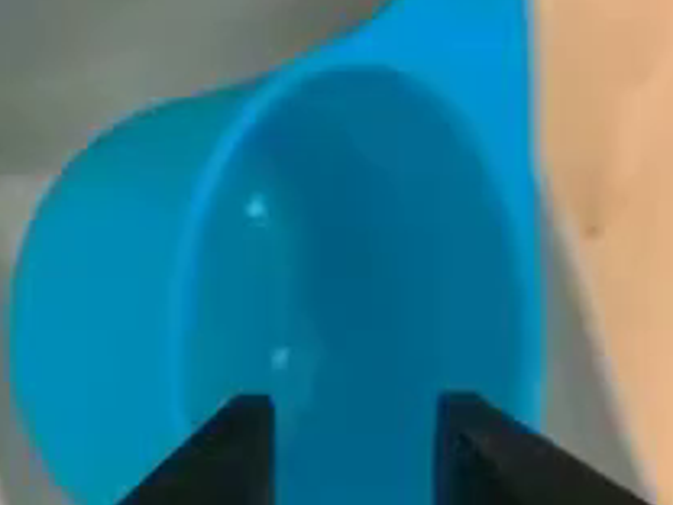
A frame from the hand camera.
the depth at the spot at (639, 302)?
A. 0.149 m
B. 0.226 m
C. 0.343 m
C
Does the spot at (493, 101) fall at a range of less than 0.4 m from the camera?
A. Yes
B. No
A
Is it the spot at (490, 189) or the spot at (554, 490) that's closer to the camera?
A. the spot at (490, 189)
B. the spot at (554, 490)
B
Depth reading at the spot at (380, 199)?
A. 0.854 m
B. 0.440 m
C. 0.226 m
C
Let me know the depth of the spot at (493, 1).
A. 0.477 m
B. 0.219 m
B
